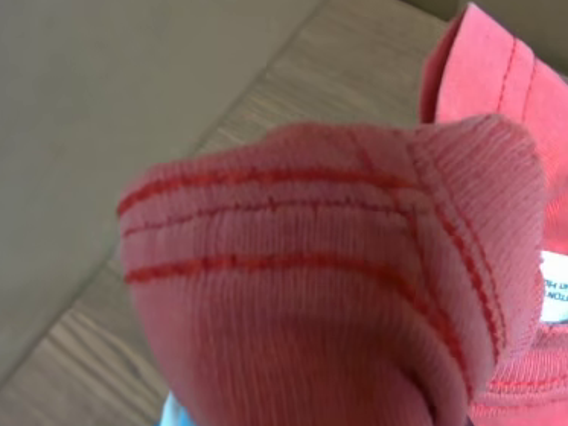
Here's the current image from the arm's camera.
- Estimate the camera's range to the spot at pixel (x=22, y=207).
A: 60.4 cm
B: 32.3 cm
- B
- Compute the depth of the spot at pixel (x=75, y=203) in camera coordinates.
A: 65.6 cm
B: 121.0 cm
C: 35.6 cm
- C
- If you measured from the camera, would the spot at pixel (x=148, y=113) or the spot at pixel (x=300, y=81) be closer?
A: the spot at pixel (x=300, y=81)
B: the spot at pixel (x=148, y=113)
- B
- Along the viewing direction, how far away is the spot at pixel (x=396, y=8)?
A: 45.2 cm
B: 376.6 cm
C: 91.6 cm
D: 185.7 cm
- A
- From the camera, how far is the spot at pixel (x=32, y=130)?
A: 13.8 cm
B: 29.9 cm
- B
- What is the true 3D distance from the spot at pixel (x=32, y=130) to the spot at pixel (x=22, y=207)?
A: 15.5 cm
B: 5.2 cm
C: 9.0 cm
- B
